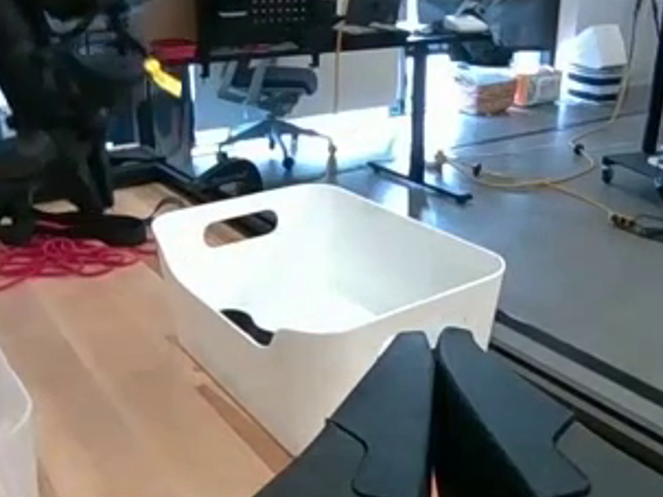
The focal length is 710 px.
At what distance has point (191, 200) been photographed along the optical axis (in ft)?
2.417

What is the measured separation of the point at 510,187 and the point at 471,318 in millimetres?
3415

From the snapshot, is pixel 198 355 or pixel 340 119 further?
pixel 340 119

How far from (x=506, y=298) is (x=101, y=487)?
2277mm

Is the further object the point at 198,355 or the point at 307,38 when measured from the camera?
the point at 307,38

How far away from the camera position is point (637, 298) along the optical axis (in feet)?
8.091

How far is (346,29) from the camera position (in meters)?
2.898

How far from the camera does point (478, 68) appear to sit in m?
5.182

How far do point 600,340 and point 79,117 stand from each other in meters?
1.972

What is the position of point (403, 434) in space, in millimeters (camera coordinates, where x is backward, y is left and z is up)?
(-69, -7, -18)

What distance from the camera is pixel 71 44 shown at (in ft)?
1.849

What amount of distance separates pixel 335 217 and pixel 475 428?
43.9cm

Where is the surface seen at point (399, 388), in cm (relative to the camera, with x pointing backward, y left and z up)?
(-8.1, -0.8, -1.6)

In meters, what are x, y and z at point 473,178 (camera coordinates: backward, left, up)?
(-3.782, -0.770, 0.376)

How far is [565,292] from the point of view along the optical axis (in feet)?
8.334

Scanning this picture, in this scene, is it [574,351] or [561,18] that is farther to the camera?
[561,18]

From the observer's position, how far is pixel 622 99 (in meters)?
5.471

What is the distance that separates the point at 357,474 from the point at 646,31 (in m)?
6.531

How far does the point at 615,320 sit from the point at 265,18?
1.619 metres

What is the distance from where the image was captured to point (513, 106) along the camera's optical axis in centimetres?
532.4

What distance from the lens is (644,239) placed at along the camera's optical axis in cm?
297.2

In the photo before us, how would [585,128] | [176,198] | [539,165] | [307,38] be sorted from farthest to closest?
1. [585,128]
2. [539,165]
3. [307,38]
4. [176,198]

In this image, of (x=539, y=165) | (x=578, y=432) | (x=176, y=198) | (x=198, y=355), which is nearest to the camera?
(x=578, y=432)
